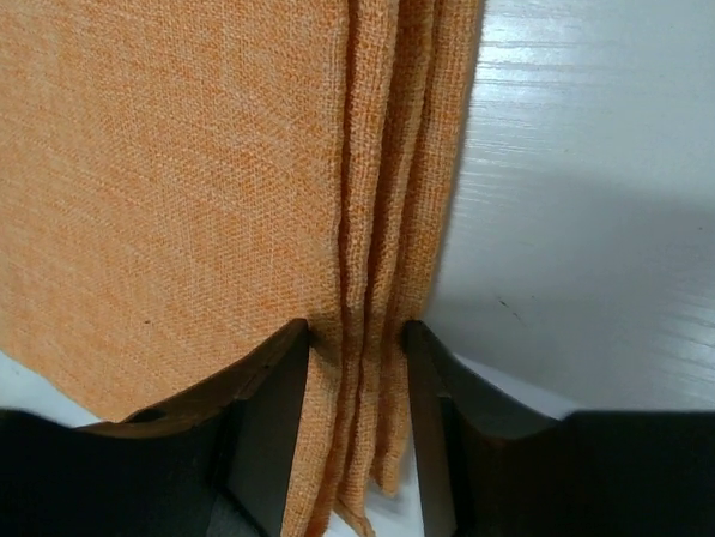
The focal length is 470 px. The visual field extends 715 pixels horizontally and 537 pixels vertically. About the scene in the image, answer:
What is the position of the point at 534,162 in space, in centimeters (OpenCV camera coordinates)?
(4.3, -2.6, 11.3)

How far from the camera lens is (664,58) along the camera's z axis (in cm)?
9.3

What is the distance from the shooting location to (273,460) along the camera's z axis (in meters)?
0.10

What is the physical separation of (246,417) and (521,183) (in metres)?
0.08

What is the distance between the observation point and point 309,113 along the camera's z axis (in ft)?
0.42

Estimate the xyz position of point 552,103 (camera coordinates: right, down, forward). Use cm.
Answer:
(4.5, -3.8, 10.6)

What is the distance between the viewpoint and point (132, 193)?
19.2 centimetres

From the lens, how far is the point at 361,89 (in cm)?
11.8

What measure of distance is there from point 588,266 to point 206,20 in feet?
0.42

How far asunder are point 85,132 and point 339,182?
132 millimetres

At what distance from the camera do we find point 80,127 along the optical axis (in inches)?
7.81

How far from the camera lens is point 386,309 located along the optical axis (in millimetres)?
141

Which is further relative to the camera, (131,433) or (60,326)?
(60,326)

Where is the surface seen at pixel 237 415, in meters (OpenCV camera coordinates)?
(-0.019, 0.024, 0.077)

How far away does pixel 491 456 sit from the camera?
0.04 m

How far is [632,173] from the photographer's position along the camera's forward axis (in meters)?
0.10

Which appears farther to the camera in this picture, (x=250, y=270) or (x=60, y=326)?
(x=60, y=326)

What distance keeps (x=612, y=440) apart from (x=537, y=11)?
0.10 m

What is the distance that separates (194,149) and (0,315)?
239 millimetres

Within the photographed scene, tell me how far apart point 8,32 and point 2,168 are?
7.5 centimetres

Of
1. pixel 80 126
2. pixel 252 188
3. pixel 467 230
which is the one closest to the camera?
pixel 467 230

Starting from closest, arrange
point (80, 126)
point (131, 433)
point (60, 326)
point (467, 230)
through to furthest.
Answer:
point (131, 433) → point (467, 230) → point (80, 126) → point (60, 326)

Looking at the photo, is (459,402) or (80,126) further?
(80,126)
